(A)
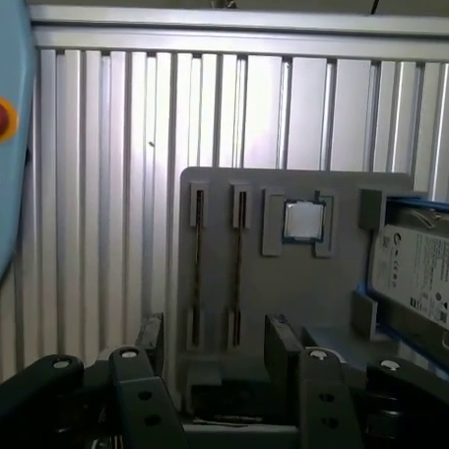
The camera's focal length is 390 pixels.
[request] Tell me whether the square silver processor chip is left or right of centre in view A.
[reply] Right.
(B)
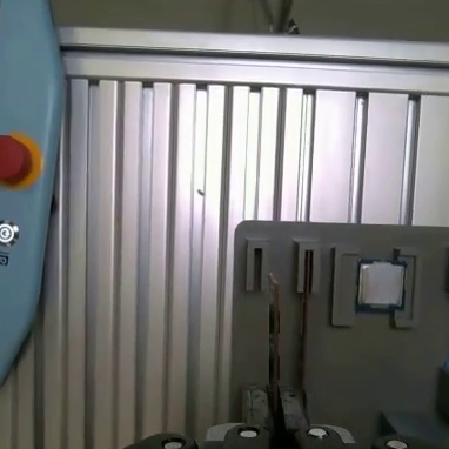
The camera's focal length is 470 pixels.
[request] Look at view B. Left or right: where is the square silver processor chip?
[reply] Right.
